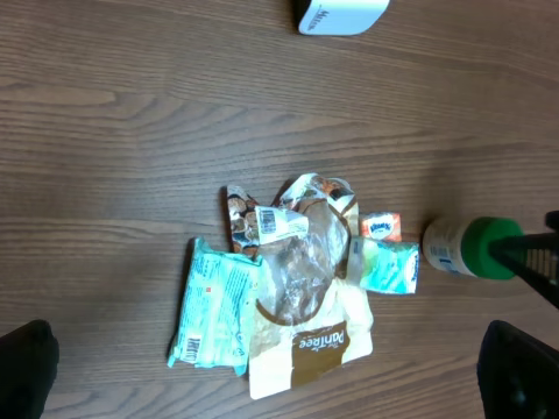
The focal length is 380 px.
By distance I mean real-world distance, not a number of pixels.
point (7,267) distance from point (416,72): 490 millimeters.
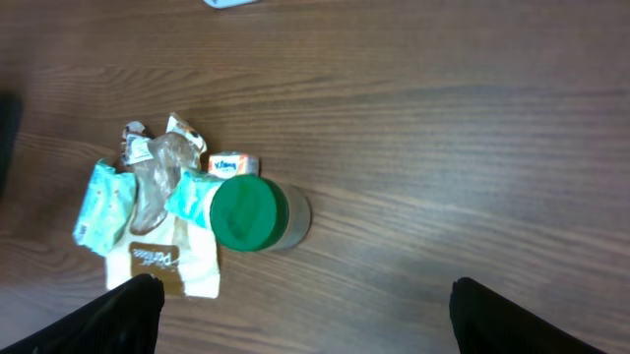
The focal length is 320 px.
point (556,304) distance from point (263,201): 249 millimeters.
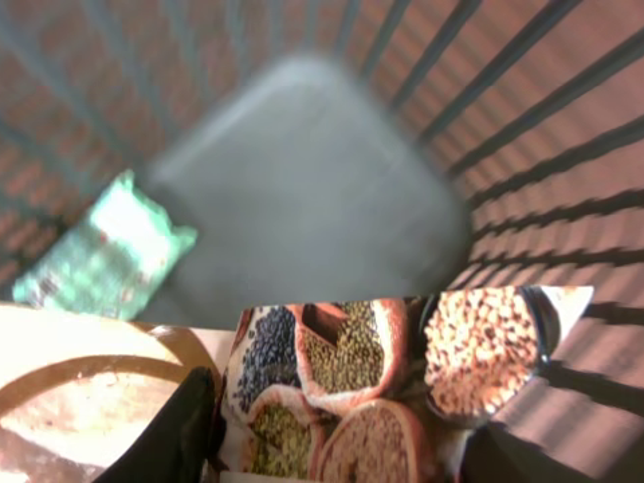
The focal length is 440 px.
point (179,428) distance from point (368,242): 303 millimeters.
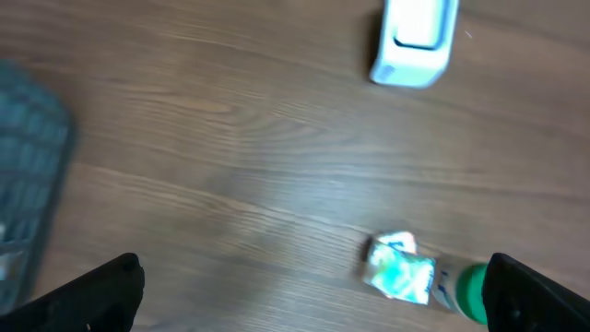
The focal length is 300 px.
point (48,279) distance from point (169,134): 225 millimeters.
